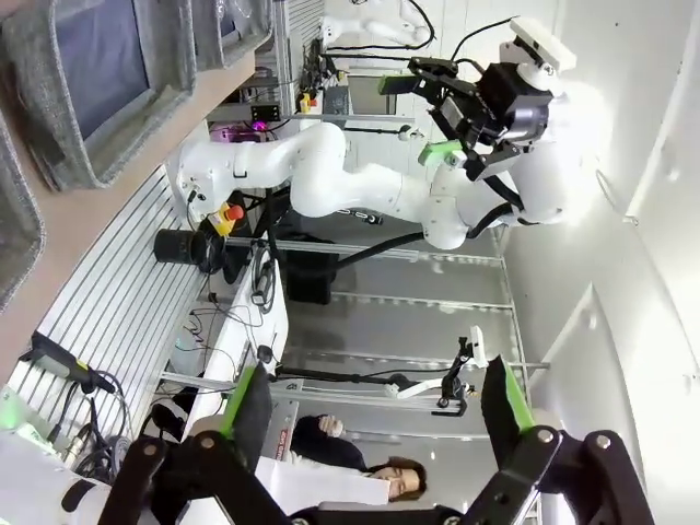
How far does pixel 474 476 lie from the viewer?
253.8 centimetres

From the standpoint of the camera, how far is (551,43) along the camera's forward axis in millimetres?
302

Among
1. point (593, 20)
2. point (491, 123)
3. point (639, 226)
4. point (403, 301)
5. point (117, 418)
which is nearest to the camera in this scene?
point (491, 123)

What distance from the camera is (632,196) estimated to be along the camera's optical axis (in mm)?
1762

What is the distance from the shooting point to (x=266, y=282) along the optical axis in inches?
48.69

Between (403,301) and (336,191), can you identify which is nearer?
(336,191)

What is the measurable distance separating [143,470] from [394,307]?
344.5 cm

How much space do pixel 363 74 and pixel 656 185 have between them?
210.4 centimetres

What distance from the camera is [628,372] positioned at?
5.690ft

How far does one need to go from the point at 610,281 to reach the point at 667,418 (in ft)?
3.02

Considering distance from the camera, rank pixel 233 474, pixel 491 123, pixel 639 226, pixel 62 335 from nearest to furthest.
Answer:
1. pixel 233 474
2. pixel 491 123
3. pixel 62 335
4. pixel 639 226

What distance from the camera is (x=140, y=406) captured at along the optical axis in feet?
2.56

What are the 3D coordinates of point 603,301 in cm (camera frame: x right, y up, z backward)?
(151.6, -20.4, -209.0)

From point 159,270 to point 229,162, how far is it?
303mm

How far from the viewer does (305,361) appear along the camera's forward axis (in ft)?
10.42

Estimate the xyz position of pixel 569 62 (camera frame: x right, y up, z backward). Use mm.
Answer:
(203, 194, -302)

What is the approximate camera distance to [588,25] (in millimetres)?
2074

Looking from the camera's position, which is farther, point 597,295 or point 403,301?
point 403,301

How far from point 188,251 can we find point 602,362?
2.30m

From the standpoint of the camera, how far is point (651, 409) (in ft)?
4.87

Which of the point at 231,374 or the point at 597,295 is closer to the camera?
the point at 231,374

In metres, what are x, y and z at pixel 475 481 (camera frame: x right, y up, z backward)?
(0.877, -1.554, -2.508)

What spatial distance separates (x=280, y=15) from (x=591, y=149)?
2069 mm
